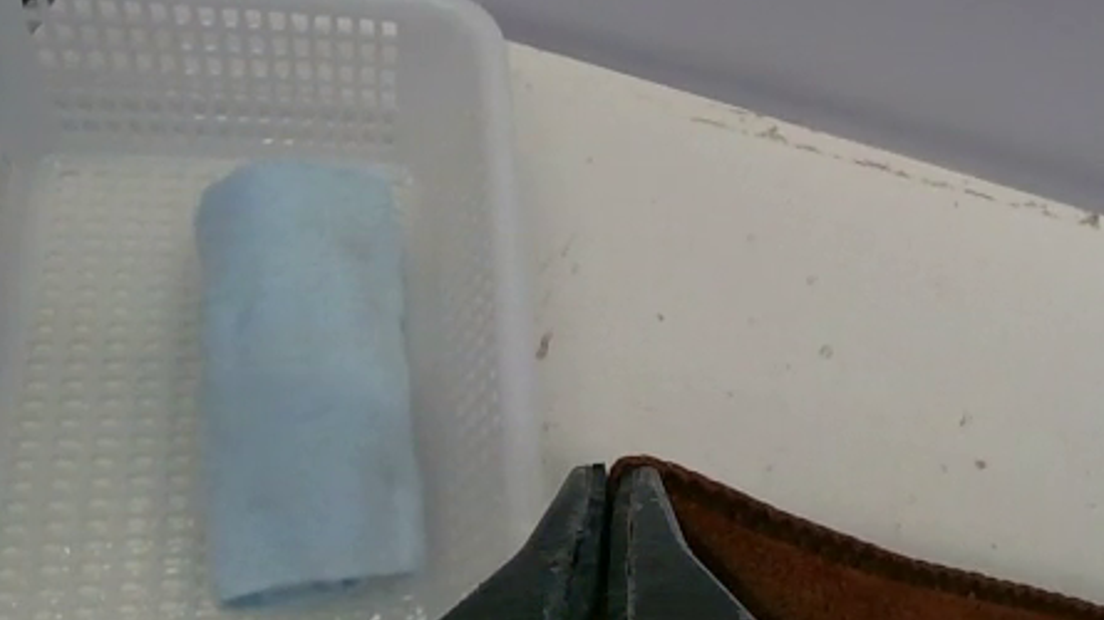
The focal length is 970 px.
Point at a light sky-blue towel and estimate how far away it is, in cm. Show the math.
Location: (311, 375)
Edge pixels: (283, 162), (319, 592)
Apparent span = sqrt((319 - 283)^2 + (592 - 162)^2) = 432 px
Real span ≈ 18.3 cm
Distance from the camera = focal length * real span / apparent span = 970 * 18.3 / 432 = 41.1 cm
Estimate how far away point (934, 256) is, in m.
0.61
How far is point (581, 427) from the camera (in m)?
0.50
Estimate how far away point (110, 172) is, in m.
0.49
